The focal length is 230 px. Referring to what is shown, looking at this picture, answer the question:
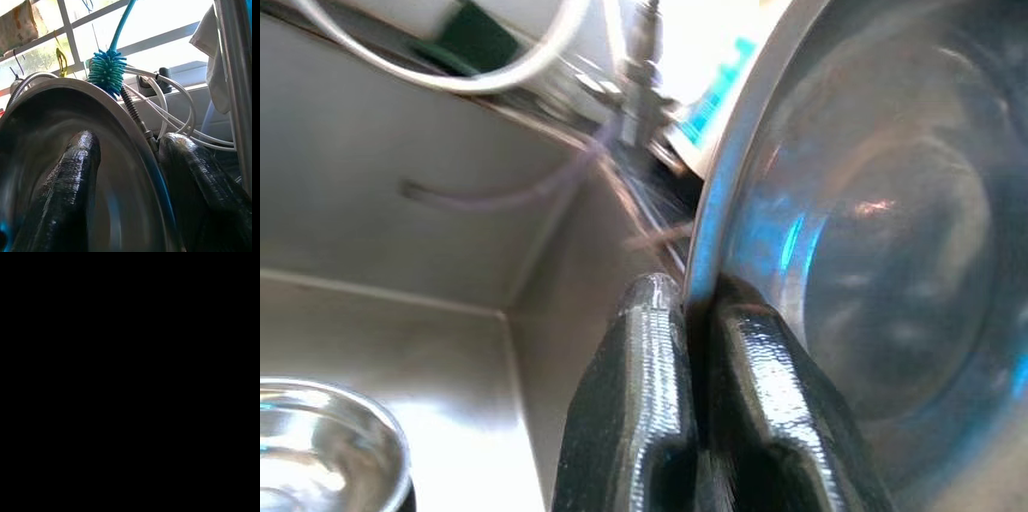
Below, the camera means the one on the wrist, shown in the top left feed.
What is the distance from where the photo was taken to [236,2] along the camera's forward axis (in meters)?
0.170

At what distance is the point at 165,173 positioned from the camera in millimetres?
93

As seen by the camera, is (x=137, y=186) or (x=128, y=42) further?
(x=128, y=42)

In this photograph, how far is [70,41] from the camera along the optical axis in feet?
1.934

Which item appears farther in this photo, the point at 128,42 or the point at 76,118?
the point at 128,42

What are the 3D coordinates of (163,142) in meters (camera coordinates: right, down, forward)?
(0.016, 0.007, 0.098)

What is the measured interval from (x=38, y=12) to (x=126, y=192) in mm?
657

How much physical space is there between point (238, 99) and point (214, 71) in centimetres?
15.5

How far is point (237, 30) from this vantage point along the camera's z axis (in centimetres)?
17.6

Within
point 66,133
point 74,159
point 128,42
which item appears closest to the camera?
point 74,159

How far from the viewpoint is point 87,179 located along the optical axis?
6.5 centimetres

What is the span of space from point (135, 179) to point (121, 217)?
0.031 m

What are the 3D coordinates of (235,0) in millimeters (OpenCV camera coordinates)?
(81, -94, 171)

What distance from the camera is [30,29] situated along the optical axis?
62.9cm

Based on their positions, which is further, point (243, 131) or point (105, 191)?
point (243, 131)

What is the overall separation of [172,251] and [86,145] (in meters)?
0.053

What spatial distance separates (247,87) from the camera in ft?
0.600

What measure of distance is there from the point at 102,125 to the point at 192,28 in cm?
42.5

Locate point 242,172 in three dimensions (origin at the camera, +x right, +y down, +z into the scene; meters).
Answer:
(0.110, 0.043, 0.219)

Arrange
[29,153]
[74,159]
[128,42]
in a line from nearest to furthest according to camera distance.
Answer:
[74,159], [29,153], [128,42]

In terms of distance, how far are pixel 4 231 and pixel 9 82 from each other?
2.133 ft

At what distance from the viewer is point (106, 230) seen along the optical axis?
138mm

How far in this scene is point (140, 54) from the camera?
542 mm
